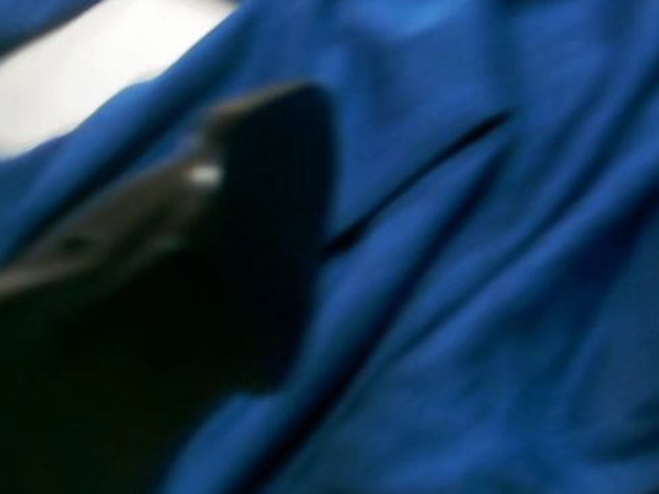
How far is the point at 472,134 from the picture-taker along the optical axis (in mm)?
225

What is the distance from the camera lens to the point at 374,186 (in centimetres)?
23.8

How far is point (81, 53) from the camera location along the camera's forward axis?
1.007ft

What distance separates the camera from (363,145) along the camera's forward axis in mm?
242
